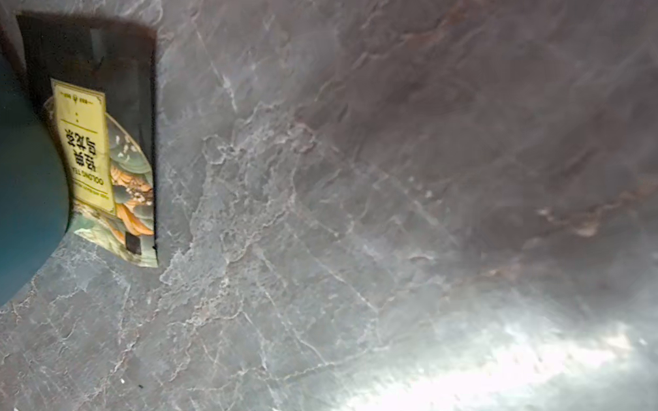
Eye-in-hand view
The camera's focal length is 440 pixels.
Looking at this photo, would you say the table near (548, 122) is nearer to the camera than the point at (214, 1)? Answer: Yep.
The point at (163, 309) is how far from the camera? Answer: 0.191 meters.
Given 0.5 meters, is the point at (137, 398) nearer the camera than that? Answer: Yep.
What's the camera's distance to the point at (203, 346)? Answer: 0.186 meters.
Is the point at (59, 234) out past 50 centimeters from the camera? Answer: Nope.
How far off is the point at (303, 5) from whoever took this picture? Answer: 0.137 meters.
